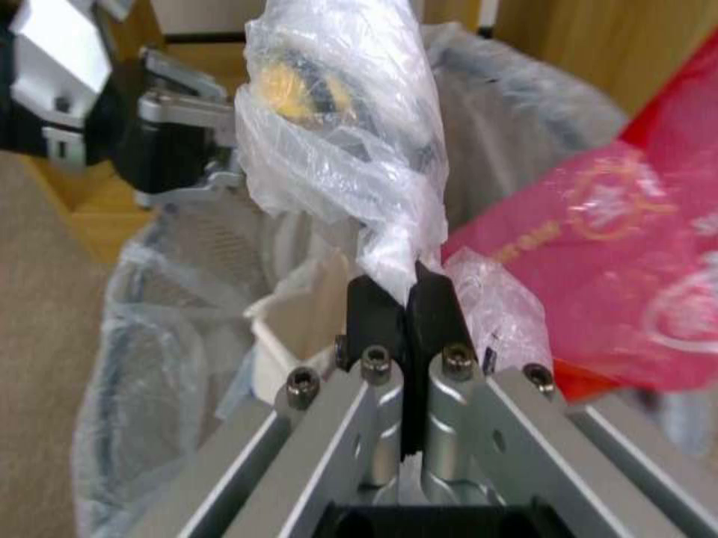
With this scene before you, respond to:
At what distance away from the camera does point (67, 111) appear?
0.179 metres

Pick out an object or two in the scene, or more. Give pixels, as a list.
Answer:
- crumpled clear wrapper (351,149)

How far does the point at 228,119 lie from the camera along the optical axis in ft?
0.704

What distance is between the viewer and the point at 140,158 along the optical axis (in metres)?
0.194

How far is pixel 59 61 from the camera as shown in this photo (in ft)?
0.556

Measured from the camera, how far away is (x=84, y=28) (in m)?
0.173

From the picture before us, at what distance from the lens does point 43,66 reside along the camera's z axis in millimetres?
170

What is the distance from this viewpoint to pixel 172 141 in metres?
0.199

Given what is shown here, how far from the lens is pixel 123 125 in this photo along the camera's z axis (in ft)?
0.622
